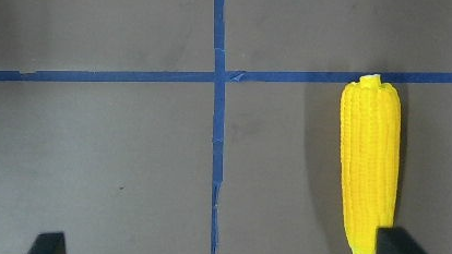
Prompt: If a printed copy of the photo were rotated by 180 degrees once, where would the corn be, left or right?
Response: Left.

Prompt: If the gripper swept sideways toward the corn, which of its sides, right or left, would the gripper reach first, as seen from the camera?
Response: Left.

